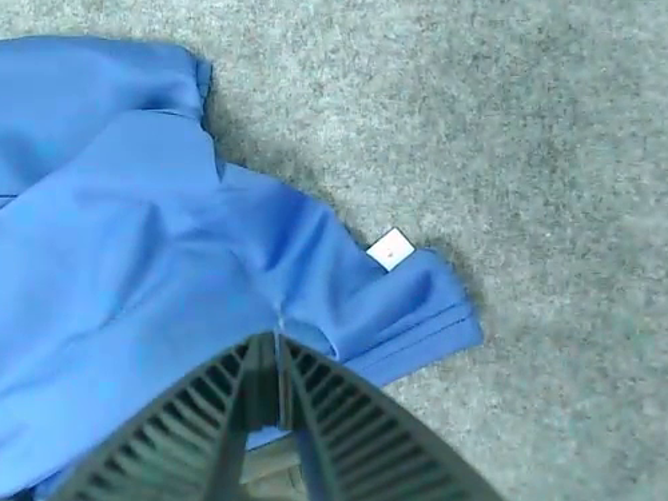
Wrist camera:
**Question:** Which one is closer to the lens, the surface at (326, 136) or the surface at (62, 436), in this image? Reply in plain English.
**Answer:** Pretty sure it's the surface at (62, 436).

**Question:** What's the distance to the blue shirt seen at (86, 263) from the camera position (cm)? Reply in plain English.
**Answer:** The depth is 22.9 cm.

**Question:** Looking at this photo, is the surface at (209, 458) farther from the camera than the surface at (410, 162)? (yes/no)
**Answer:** no

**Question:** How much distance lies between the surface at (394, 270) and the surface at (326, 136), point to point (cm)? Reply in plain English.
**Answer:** It comes to 6.5 cm.

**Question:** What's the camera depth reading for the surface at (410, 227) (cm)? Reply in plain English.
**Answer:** The depth is 25.8 cm.

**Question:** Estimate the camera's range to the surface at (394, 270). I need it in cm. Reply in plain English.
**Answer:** About 24.3 cm.

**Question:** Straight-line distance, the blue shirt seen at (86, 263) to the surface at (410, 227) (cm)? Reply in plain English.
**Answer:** Around 13.2 cm.

